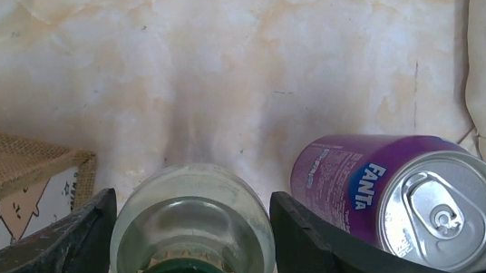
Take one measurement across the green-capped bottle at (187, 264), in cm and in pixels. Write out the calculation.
Real size ≈ 5.8 cm
Edge pixels: (111, 264), (273, 264)
Size in the image = 273 − 111 = 162 px
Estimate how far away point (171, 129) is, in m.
0.244
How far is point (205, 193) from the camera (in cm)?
12.5
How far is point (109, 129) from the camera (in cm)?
24.3
